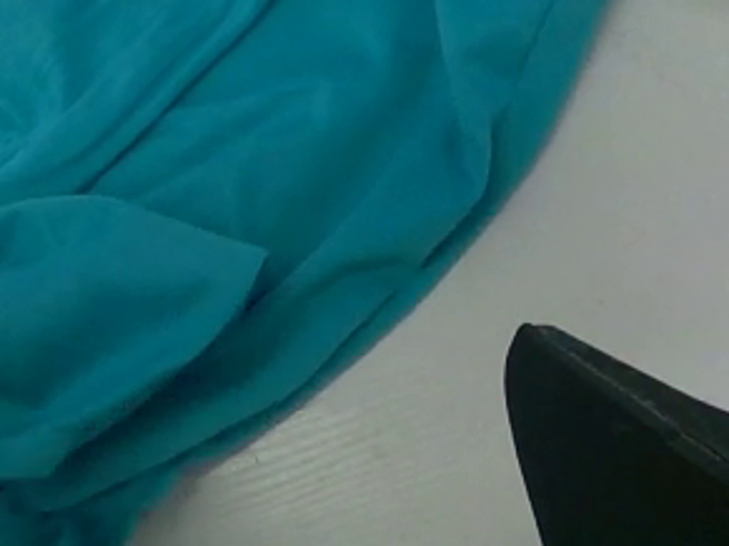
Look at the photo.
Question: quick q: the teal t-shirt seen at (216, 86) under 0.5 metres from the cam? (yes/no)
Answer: Yes

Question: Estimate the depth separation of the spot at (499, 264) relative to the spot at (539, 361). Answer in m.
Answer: 0.249 metres

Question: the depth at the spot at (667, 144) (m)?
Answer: 0.398 metres

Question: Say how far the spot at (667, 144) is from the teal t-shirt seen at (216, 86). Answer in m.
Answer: 0.181 metres

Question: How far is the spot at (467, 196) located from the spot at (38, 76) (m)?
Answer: 0.190 metres

